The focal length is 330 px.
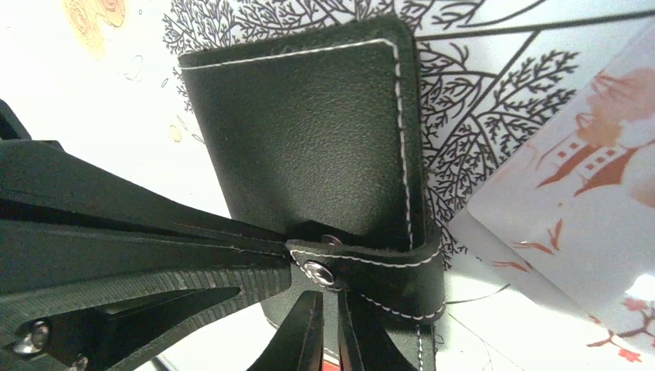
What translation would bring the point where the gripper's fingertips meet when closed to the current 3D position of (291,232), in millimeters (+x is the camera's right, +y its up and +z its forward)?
(-13, 21, 2)

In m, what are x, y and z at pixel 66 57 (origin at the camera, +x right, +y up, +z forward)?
(-0.158, 0.079, 0.198)

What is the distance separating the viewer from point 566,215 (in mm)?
62

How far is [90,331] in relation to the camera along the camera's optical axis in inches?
3.82

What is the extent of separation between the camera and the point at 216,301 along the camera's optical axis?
99mm

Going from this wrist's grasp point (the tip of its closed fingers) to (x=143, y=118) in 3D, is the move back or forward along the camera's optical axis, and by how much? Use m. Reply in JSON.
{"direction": "forward", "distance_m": 0.071}

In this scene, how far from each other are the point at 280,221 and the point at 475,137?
5.8 centimetres

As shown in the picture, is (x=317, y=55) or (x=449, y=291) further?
(x=449, y=291)

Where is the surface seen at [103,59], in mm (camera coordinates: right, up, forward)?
(-114, 65, 165)

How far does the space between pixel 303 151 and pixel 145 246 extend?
45 millimetres

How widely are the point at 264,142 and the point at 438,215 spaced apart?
48mm

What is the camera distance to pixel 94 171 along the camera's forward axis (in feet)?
0.295

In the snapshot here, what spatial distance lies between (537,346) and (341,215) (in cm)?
5.8

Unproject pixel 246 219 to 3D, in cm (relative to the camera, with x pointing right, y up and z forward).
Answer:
(-2.8, -1.1, 11.3)

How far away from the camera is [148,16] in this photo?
4.82 inches

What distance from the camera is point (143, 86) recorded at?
15.1 centimetres

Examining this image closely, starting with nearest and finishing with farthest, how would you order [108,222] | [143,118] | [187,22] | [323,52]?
[323,52] → [108,222] → [187,22] → [143,118]

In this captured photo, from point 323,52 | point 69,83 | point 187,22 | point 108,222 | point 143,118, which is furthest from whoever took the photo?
point 69,83

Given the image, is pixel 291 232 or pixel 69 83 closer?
pixel 291 232

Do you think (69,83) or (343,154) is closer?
(343,154)

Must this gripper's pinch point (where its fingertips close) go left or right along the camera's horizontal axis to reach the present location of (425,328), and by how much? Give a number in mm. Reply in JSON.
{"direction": "right", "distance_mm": 23}

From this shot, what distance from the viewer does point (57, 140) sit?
1.021 feet

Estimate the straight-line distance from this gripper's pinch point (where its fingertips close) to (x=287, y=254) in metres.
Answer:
0.020

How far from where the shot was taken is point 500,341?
0.087m

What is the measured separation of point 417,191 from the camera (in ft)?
0.217

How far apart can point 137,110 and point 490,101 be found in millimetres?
168

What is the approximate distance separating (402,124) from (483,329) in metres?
0.064
